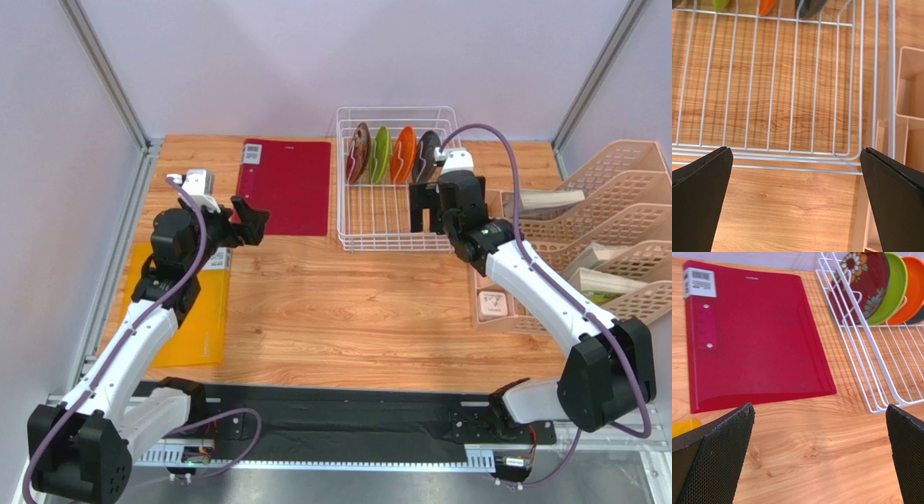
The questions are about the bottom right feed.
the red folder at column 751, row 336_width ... 25 cm
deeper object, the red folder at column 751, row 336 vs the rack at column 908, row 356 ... The rack
